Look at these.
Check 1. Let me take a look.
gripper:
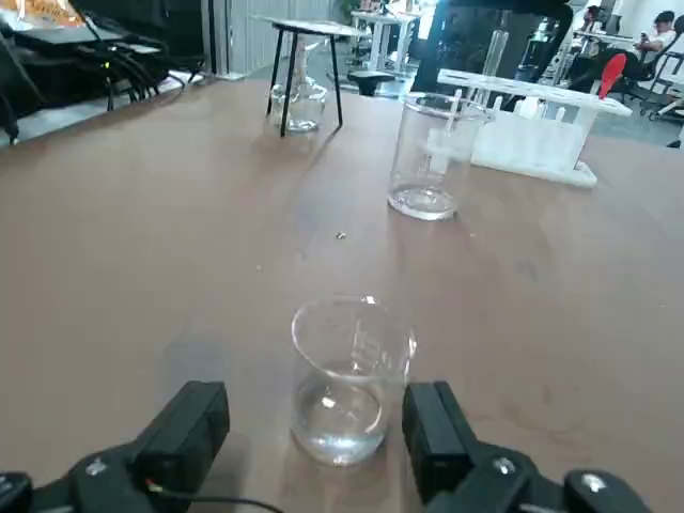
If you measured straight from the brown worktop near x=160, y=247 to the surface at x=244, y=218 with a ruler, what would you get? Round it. 8 cm or so.
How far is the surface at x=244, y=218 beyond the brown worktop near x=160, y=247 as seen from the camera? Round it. Approximately 5 cm.
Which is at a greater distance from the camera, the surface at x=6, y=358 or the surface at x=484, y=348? The surface at x=484, y=348 lies farther out.
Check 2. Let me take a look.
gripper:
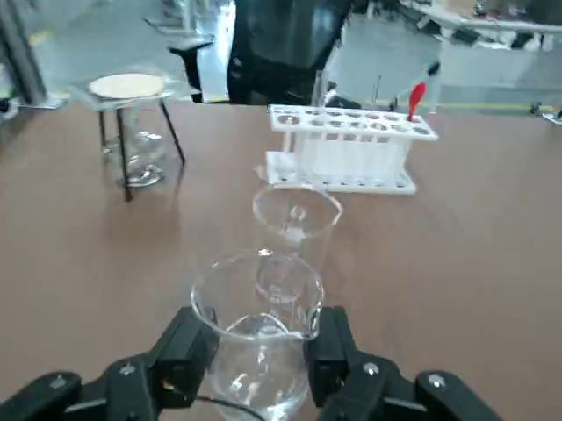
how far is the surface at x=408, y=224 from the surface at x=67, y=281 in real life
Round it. Close to 41 cm.
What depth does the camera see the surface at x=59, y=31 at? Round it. About 342 cm.
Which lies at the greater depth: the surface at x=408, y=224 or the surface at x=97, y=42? I'd go with the surface at x=97, y=42.
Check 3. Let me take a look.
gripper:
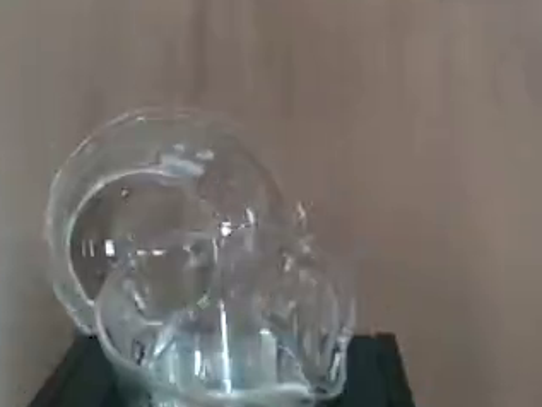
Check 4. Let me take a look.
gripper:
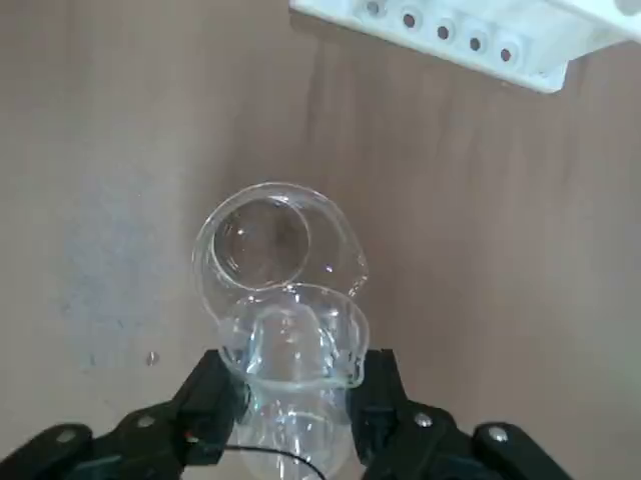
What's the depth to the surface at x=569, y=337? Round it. 35 cm, roughly.
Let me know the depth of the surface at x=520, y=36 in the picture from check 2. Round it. Its depth is about 284 cm.
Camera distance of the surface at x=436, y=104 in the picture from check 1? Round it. 39 cm from the camera.
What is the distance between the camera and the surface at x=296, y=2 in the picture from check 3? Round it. Looks like 33 cm.
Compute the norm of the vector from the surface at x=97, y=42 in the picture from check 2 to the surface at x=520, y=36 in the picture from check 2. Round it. That's roughly 380 cm.
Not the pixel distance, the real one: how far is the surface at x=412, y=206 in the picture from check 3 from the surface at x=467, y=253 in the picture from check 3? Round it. 4 cm
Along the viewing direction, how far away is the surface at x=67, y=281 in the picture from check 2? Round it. The surface at x=67, y=281 in the picture from check 2 sits about 33 cm away.
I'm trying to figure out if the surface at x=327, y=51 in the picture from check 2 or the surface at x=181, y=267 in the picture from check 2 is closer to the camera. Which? Pretty sure it's the surface at x=181, y=267 in the picture from check 2.
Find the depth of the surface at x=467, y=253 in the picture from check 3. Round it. 34 cm from the camera.
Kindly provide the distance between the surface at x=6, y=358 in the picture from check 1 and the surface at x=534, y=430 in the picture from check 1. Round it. ~27 cm
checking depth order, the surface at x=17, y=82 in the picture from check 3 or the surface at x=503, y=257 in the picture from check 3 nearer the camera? The surface at x=17, y=82 in the picture from check 3 is closest.
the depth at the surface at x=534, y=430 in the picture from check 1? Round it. About 21 cm from the camera.
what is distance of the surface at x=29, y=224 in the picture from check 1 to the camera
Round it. Estimated at 31 cm.
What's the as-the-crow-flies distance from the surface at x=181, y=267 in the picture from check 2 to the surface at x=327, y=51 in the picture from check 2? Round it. Approximately 113 cm.
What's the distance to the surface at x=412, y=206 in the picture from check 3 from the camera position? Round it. The depth is 33 cm.
